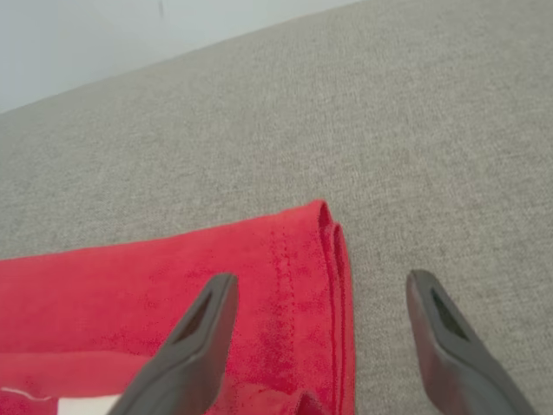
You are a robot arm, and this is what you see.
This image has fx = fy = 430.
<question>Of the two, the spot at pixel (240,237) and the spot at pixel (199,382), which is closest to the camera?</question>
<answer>The spot at pixel (199,382).</answer>
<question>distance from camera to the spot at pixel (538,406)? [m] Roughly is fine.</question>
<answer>0.10 metres.</answer>
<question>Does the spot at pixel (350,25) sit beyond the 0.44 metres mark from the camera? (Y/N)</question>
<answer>N.</answer>
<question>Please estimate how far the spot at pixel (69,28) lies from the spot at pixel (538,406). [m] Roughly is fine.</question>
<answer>0.56 metres.</answer>
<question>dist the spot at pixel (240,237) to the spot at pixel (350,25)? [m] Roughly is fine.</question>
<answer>0.20 metres.</answer>
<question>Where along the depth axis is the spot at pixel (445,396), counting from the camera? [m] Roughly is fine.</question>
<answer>0.07 metres.</answer>
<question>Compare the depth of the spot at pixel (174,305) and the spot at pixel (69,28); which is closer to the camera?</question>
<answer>The spot at pixel (174,305).</answer>
